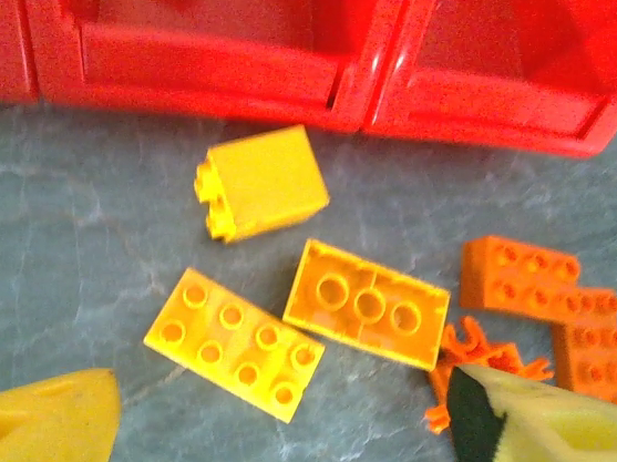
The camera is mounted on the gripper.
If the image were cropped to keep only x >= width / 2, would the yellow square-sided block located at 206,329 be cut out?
yes

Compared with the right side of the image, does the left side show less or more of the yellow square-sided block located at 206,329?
more

